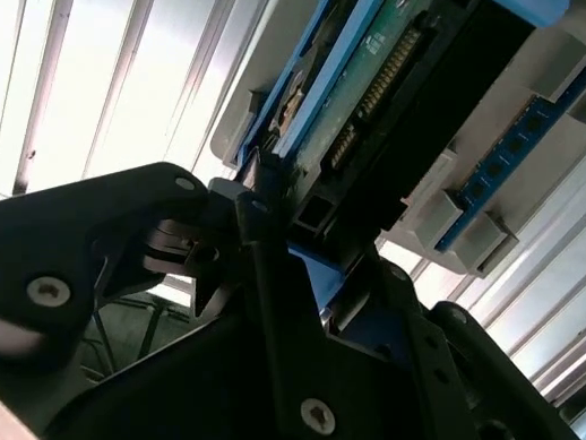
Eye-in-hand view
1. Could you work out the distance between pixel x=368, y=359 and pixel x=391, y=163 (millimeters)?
44 millimeters
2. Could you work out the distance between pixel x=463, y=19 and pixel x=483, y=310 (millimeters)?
315 millimeters
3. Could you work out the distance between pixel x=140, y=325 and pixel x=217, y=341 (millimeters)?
1461 millimeters
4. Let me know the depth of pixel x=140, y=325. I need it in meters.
1.421 meters
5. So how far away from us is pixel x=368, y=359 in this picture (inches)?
3.6 inches
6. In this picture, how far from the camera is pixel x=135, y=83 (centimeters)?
26.4 centimeters
